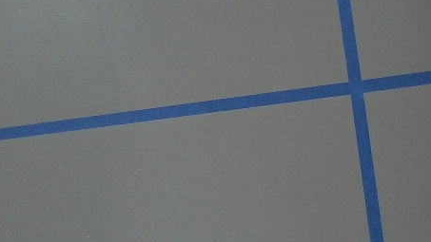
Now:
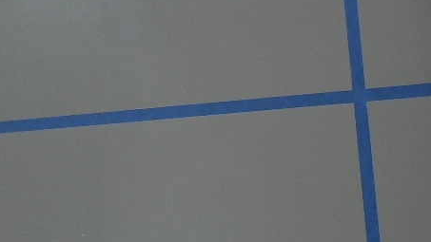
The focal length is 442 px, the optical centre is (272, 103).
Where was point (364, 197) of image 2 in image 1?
[365, 188]
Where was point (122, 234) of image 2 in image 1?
[126, 236]
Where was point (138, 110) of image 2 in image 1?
[136, 111]
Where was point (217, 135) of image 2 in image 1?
[216, 132]
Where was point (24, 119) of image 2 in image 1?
[24, 125]
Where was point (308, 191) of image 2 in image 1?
[309, 184]
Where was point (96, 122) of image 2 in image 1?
[95, 125]
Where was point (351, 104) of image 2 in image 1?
[348, 96]
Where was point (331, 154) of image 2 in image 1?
[330, 146]
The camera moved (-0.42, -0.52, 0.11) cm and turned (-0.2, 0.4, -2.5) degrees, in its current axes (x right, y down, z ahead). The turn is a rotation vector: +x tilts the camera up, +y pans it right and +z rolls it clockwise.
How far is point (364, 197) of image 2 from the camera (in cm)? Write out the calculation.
Match in image 1: (365, 188)
Lens distortion: small
Without the rotation = (365, 188) rotated by (0.2, -0.4, 2.5) degrees = (358, 190)
Shift in y = 190 − 197 = -7 px, too small to triangulate
Depth ≈ 34.2 cm
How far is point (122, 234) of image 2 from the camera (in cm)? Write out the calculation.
Match in image 1: (126, 236)
Lens distortion: small
Without the rotation = (126, 236) rotated by (0.2, -0.4, 2.5) degrees = (117, 228)
Shift in y = 228 − 234 = -6 px, too small to triangulate
Depth ≈ 36.0 cm
